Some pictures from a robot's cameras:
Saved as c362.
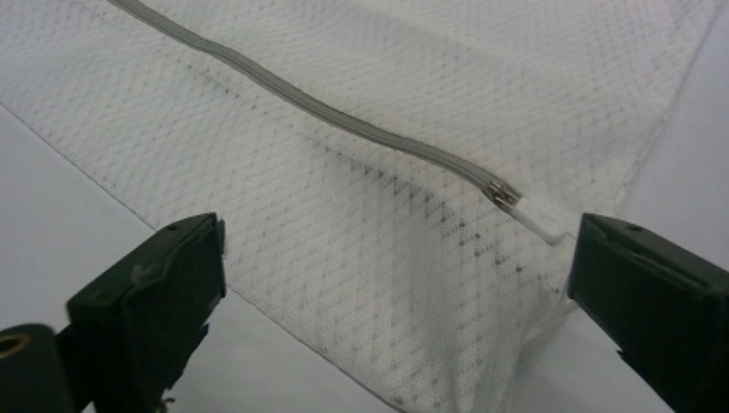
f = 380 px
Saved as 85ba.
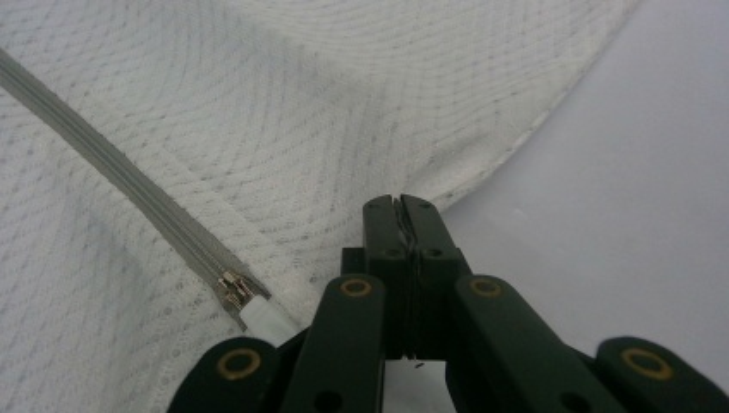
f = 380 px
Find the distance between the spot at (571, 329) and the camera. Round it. 13 cm.
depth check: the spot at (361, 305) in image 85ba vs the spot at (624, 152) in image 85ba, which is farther The spot at (624, 152) in image 85ba.
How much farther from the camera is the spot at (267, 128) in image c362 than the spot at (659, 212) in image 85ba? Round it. 4 cm.
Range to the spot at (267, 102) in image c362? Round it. 19 cm.
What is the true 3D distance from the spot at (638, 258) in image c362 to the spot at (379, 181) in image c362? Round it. 11 cm.
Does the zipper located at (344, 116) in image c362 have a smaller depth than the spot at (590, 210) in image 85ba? No.
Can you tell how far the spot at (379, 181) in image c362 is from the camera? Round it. 16 cm.
